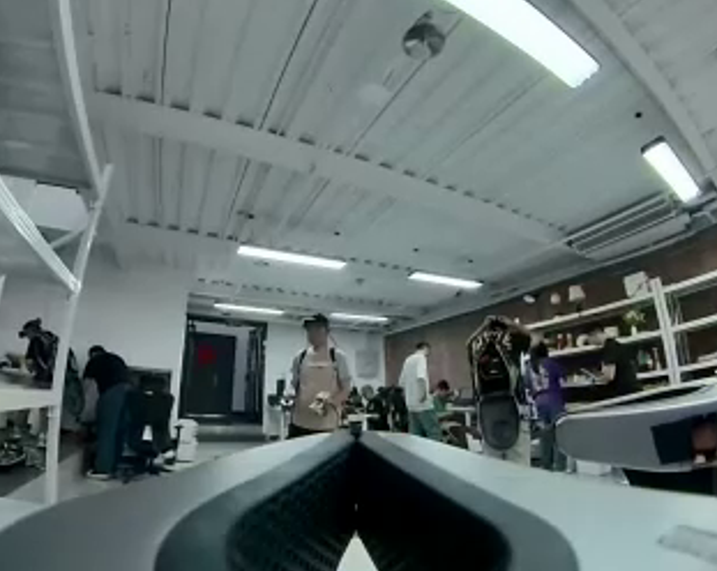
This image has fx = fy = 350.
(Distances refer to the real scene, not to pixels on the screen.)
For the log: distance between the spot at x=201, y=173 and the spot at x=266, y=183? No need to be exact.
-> 2 feet
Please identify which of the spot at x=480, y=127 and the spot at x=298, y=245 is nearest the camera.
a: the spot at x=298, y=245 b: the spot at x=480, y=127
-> b
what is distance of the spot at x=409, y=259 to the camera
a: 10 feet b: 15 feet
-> b
